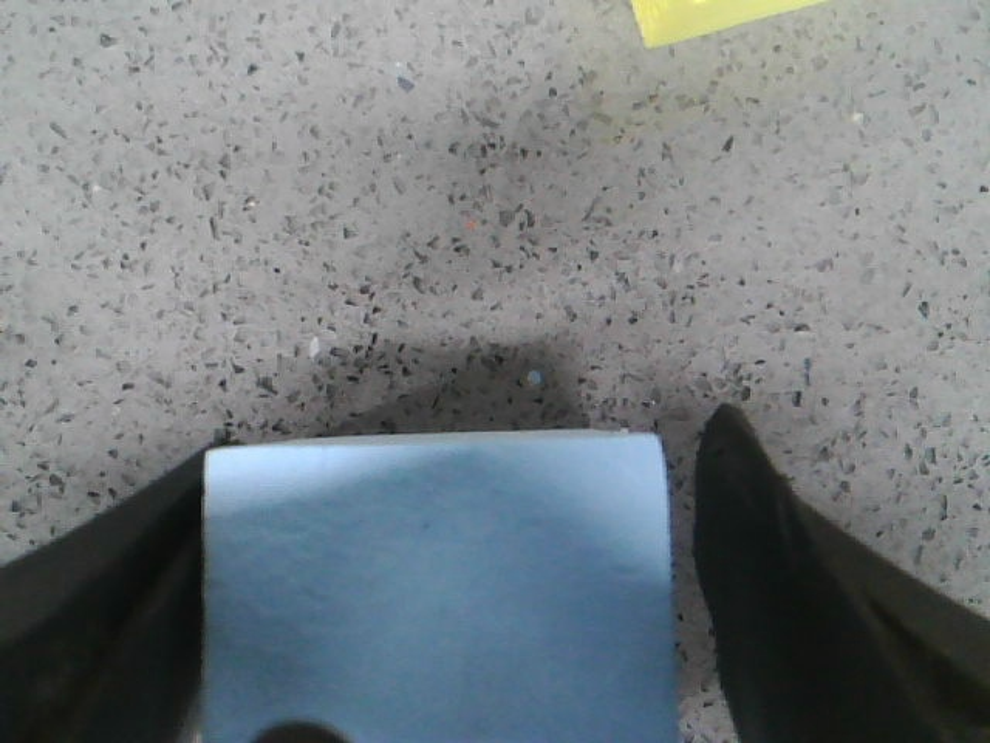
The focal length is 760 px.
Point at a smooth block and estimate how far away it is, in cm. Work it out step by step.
Position in the image: (458, 587)
Endpoints: (206, 587), (670, 587)
Apparent size = 670 - 206 = 464 px
Real size ≈ 5.7 cm
Distance from the camera = focal length * real size / apparent size = 760 * 5.7 / 464 = 9.3 cm
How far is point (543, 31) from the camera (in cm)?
16.5
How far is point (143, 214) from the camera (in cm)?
15.9
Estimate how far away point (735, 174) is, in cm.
16.3
